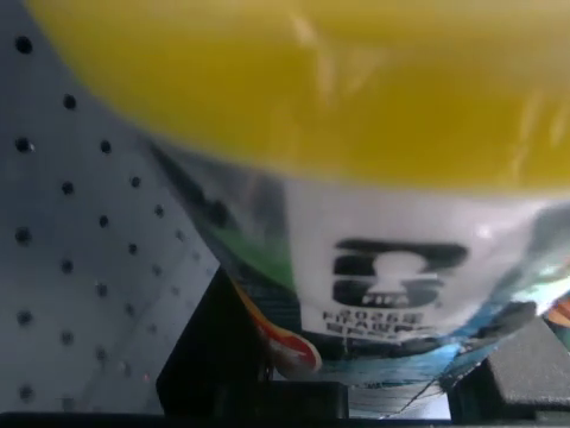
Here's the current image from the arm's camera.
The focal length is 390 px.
1. Give the depth of the spot at (179, 226) relative to the camera.
A. 23.2 cm
B. 14.3 cm
C. 5.5 cm
D. 8.9 cm
A
2. Report the depth value at the spot at (134, 347).
A. 22.2 cm
B. 48.5 cm
C. 32.8 cm
D. 15.0 cm
A
3. how much behind the spot at (13, 353) is the spot at (107, 230)
A. 4.3 cm
B. 0.9 cm
C. 2.5 cm
D. 1.5 cm
C
4. Say the depth of the spot at (46, 257).
A. 114.4 cm
B. 16.6 cm
C. 31.6 cm
D. 60.1 cm
B
